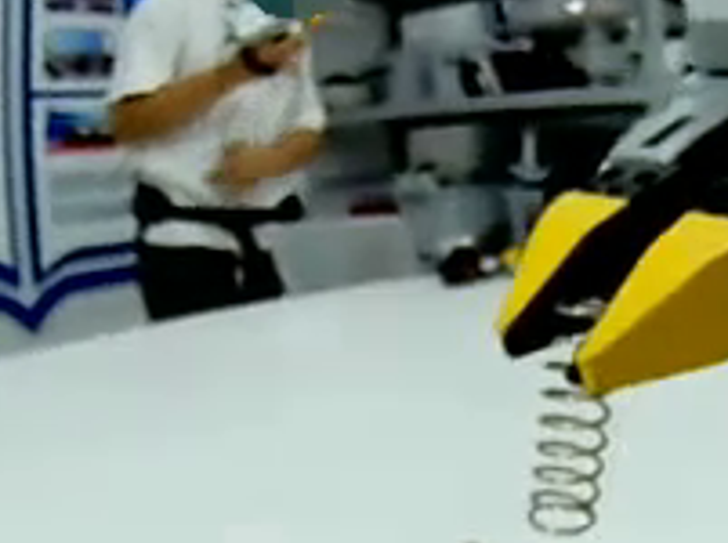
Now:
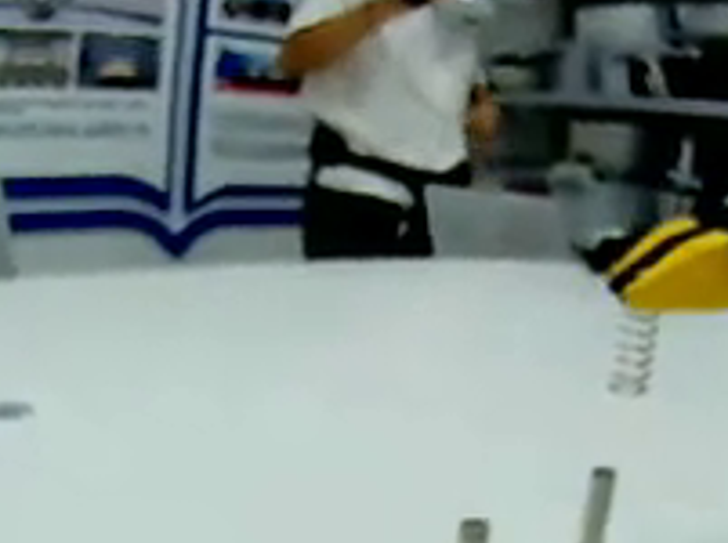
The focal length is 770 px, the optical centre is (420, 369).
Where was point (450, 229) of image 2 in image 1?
[297, 265]
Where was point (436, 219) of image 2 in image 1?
[281, 256]
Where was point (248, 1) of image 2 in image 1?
[70, 59]
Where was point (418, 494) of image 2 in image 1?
out of view
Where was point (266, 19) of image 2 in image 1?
[90, 75]
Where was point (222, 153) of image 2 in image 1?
[64, 218]
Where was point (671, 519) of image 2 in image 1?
out of view
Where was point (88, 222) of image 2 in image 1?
out of view
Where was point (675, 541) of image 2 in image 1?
out of view
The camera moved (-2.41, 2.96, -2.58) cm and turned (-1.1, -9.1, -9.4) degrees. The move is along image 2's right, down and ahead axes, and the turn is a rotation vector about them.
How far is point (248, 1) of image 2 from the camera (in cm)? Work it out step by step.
Same point in image 1: (70, 59)
Lens distortion: too large to triangulate
Depth by eye ≈ 222.7 cm
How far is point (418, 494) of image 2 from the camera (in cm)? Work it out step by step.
Same point in image 1: out of view, so can't triangulate
Depth by eye ≈ 43.9 cm
